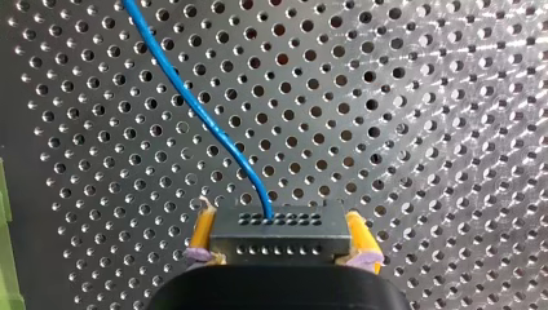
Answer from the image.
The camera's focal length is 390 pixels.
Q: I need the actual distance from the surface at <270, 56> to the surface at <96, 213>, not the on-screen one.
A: My estimate is 18.3 cm.
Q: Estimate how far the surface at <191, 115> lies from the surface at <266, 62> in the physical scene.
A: I get 6.8 cm.
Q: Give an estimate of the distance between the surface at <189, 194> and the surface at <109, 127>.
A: Around 7.8 cm.
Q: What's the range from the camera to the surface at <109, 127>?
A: That's 29.2 cm.
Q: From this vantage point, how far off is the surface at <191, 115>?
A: Depth: 28.9 cm.
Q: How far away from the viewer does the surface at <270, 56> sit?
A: It's roughly 27.4 cm from the lens.
